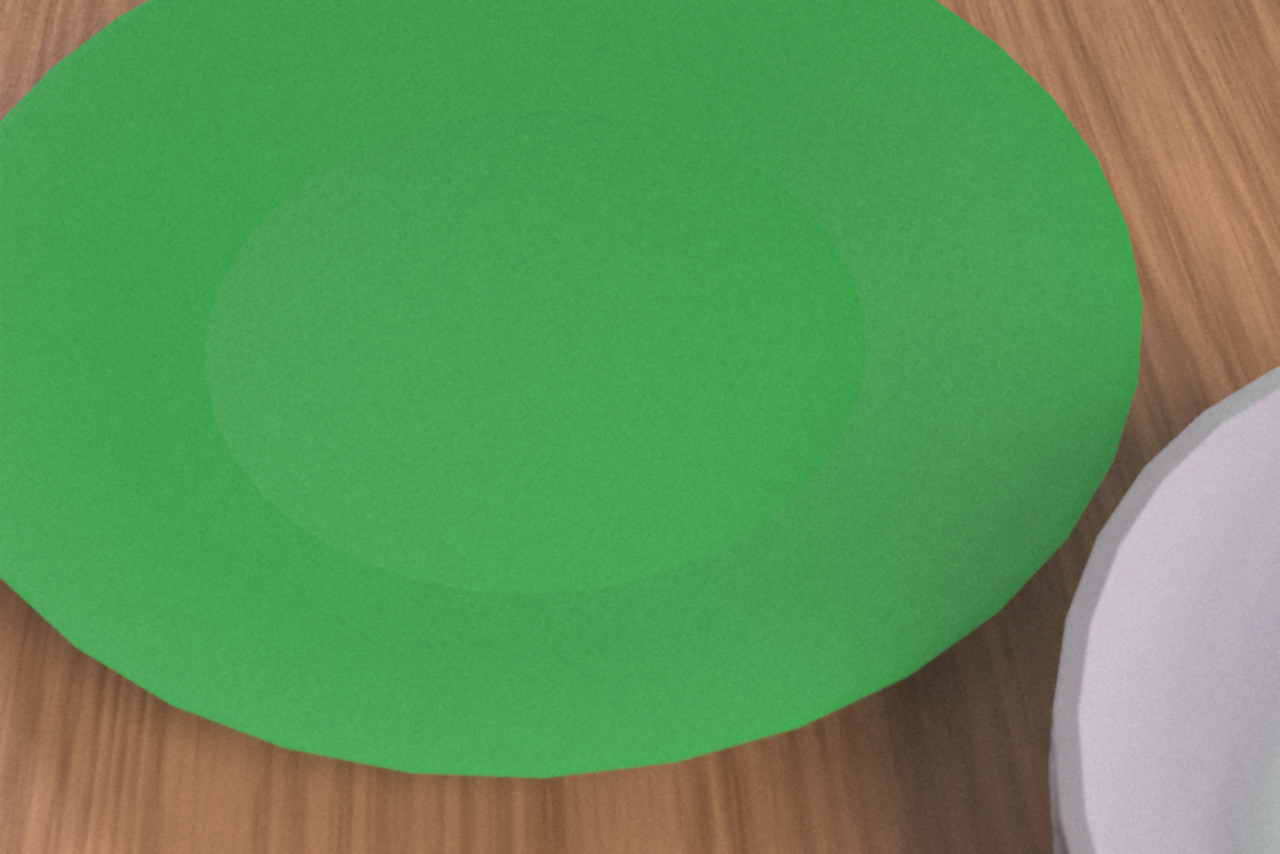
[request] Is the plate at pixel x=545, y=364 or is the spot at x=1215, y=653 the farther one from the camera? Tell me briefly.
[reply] I'd go with the plate at pixel x=545, y=364.
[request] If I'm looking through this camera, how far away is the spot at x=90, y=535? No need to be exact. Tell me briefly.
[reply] Looks like 0.29 metres.
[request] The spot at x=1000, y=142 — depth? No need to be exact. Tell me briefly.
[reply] Roughly 0.35 metres from the viewpoint.
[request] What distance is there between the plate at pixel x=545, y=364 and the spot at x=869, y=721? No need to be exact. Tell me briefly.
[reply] My estimate is 0.09 metres.
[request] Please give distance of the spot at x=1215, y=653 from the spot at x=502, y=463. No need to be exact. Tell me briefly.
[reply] 0.12 metres
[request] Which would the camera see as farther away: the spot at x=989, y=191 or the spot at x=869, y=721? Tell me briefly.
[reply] The spot at x=989, y=191 is farther.
